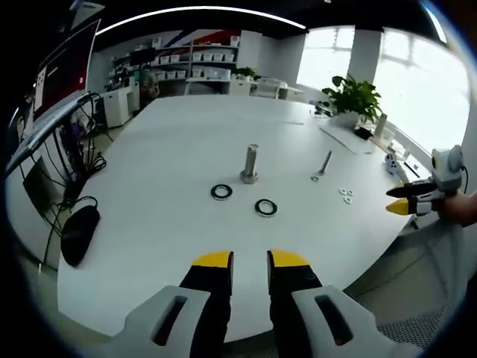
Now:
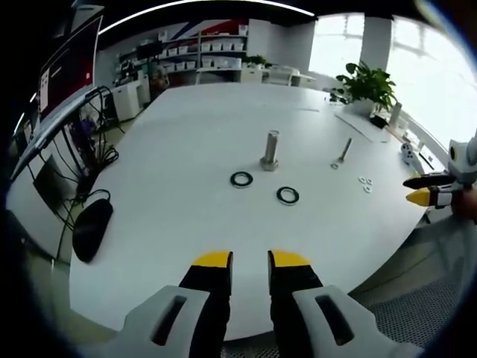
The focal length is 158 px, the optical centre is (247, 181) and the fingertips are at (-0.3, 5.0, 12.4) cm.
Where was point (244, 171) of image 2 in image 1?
[224, 184]
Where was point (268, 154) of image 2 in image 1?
[248, 167]
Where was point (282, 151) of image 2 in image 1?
[263, 164]
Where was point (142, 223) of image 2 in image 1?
[128, 231]
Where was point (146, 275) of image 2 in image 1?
[134, 281]
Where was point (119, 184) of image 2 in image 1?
[107, 192]
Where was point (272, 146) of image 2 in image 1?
[251, 160]
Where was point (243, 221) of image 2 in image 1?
[222, 232]
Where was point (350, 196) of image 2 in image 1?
[330, 207]
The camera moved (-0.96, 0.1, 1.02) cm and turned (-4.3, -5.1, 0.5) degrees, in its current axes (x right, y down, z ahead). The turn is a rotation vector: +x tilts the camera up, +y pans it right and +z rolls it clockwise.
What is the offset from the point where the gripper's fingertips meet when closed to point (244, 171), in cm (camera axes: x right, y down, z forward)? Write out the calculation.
Same point in image 1: (224, 184)
Lens distortion: small
Corrected for the turn = (224, 184) rotated by (4.3, 5.1, -0.5) degrees = (238, 172)
Parallax in x = 238 - 244 = -6 px, too small to triangulate
Depth by eye ≈ 27.1 cm
Right of the camera = (x - centre x) × depth / focal length = (244 - 247) × 27.1 / 158 = -0.5 cm
Down from the camera = (y - centre y) × depth / focal length = (171 - 181) × 27.1 / 158 = -1.7 cm
From the fingertips = (right, down, depth) - fingertips = (-0.5, -1.7, 27.1) - (-0.3, 5.0, 12.4) = (-0.2, -6.7, 14.7) cm
Between the fingers? no
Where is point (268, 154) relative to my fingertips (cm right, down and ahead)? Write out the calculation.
Same point in image 1: (248, 167)
Lens distortion: small
Corrected for the turn = (248, 167) rotated by (4.3, 5.1, -0.5) degrees = (262, 155)
Parallax in x = 262 - 268 = -6 px, too small to triangulate
Depth by eye ≈ 26.0 cm
Right of the camera ≈ 3.5 cm
Down from the camera ≈ -4.6 cm
From the fingertips = (right, down, depth) - fingertips = (3.5, -4.6, 26.0) - (-0.3, 5.0, 12.4) = (3.8, -9.6, 13.6) cm
Between the fingers? no
